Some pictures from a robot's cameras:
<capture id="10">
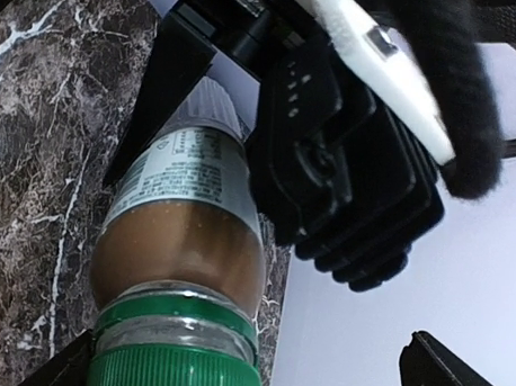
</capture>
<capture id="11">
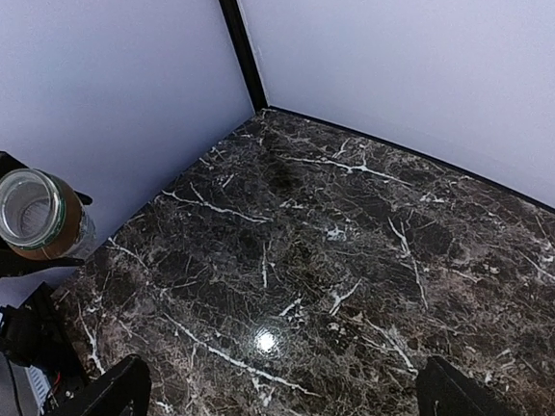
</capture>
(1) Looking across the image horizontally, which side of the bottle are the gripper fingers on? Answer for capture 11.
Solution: right
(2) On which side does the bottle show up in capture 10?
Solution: left
